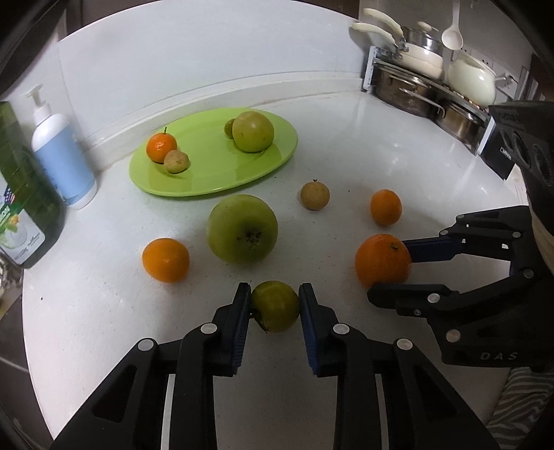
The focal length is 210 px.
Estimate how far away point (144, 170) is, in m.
0.21
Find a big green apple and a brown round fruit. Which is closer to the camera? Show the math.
Big green apple: at (242, 228), depth ≈ 13.1 cm
Brown round fruit: at (314, 195), depth ≈ 18.0 cm
Compare the depths: 13.1 < 18.0
Closer: big green apple
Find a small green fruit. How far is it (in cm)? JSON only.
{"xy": [275, 306], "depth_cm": 10.4}
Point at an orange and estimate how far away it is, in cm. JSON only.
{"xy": [382, 263], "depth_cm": 12.2}
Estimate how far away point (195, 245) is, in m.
0.17
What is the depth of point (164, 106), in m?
0.27
